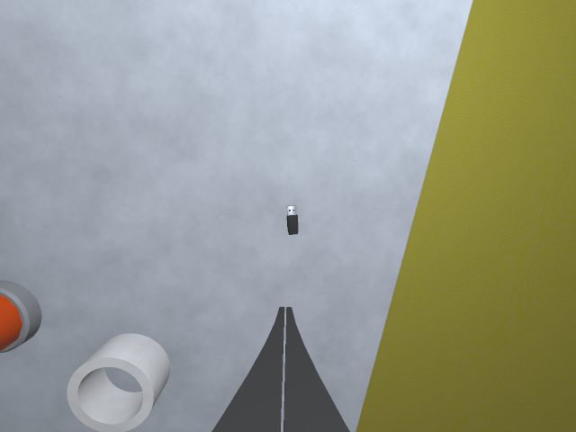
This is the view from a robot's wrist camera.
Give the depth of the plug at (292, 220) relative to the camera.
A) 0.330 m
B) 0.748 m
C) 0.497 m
A)
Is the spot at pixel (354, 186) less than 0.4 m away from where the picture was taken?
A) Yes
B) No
A)
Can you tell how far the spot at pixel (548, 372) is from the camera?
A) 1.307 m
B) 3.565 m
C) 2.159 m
A)
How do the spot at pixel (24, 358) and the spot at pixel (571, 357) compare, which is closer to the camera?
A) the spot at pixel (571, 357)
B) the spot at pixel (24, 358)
B)
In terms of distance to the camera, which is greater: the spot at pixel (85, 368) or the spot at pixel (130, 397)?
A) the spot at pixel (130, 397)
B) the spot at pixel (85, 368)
A)
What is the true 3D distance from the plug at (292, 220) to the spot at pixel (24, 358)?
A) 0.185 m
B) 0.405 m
B)
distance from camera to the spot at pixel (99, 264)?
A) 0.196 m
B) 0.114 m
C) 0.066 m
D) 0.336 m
D)
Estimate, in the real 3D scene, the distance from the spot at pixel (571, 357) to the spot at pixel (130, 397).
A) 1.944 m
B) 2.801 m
A)
